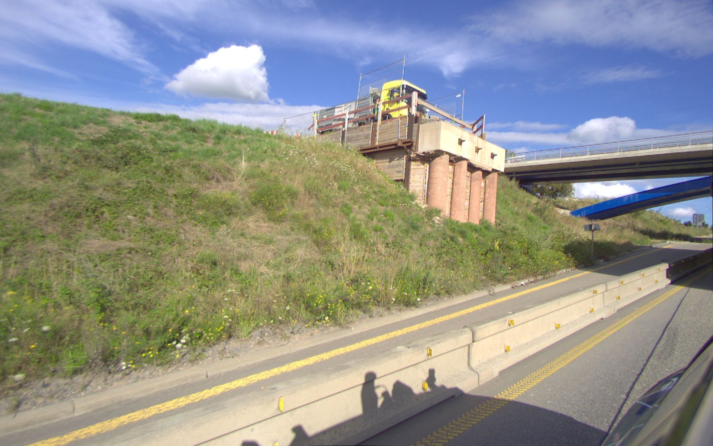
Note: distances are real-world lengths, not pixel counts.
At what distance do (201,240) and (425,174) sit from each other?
11215 millimetres

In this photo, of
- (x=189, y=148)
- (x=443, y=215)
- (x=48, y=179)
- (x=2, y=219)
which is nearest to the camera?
(x=2, y=219)

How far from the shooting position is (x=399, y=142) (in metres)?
17.1

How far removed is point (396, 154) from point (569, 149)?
27976 mm

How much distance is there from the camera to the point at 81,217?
7.84 m

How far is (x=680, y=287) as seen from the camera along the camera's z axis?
8.57 metres

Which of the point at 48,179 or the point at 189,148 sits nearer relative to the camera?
the point at 48,179

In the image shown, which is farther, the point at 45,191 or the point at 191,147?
the point at 191,147

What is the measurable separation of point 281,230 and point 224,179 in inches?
108

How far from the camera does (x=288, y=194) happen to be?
1153cm

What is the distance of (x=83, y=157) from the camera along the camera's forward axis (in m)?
9.99

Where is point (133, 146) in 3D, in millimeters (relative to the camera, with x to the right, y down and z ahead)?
(-6247, -1971, 10543)

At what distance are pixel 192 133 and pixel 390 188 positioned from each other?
8350 mm

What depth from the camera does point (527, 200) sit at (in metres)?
25.7

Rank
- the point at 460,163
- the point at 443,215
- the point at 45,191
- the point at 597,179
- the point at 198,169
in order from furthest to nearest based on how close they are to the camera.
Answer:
the point at 597,179 > the point at 460,163 > the point at 443,215 > the point at 198,169 > the point at 45,191

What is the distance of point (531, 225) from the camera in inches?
854

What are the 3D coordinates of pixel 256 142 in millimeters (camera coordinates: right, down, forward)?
(-3863, -2964, 14920)

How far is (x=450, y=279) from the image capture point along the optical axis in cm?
786

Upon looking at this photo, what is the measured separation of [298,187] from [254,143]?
433 cm

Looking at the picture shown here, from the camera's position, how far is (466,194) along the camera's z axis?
1767cm

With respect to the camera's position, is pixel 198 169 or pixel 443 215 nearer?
pixel 198 169

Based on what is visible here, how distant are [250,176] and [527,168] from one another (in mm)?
38533

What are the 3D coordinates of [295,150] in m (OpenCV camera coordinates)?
(-2.38, -2.75, 15.50)
